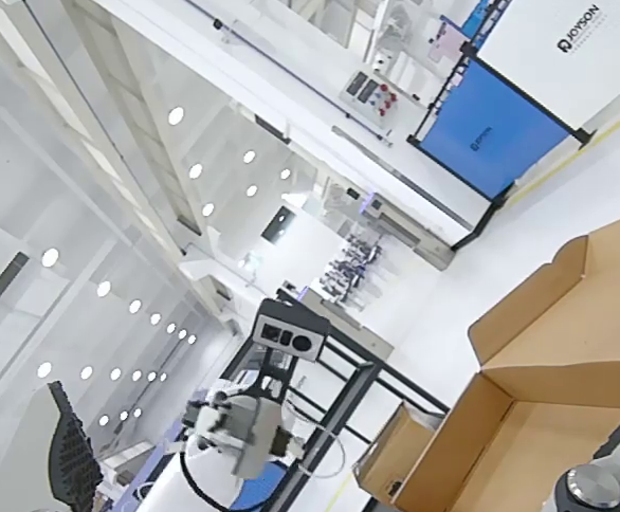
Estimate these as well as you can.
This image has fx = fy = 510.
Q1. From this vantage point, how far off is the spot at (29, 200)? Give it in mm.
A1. About 4164 mm from the camera.

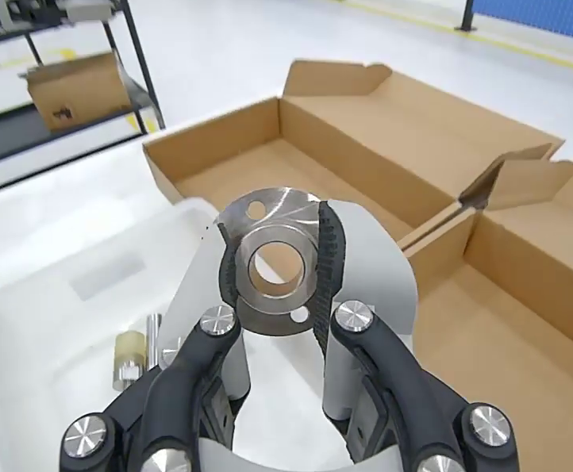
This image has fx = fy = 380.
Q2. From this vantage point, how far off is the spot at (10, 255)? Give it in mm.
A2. About 460 mm from the camera.

